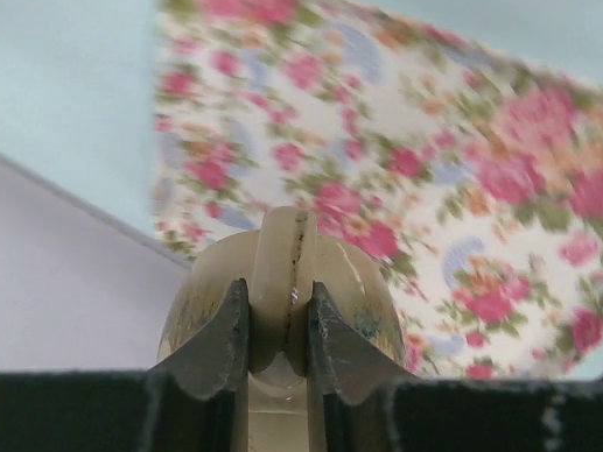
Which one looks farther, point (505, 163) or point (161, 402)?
point (505, 163)

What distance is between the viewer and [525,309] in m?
0.275

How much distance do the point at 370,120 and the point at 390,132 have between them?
0.013 m

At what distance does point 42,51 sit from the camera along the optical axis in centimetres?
32.7

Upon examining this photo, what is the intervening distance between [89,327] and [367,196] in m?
0.267

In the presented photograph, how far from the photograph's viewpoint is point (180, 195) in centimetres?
34.1

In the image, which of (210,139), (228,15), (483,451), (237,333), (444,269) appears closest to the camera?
(483,451)

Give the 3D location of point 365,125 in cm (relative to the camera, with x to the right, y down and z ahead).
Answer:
(3.6, -5.6, 25.6)

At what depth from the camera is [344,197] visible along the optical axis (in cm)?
28.4

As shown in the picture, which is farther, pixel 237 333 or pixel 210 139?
pixel 210 139

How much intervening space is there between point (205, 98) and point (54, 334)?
237 millimetres

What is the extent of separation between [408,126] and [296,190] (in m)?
0.083

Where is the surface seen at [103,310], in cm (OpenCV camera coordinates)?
(-17.6, 7.5, 39.7)

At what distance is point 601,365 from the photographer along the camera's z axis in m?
0.277

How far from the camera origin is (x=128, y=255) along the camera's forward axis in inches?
17.36

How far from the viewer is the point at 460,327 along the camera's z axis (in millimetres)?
301

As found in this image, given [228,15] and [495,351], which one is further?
[495,351]

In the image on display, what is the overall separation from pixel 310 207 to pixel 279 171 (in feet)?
0.102

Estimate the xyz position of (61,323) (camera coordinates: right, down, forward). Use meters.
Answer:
(-0.204, 0.083, 0.377)

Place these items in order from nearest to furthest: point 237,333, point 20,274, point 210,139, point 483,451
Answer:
point 483,451
point 237,333
point 210,139
point 20,274

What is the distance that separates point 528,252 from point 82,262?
1.232 ft

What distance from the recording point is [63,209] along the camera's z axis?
457 millimetres

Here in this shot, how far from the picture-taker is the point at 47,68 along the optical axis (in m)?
0.335
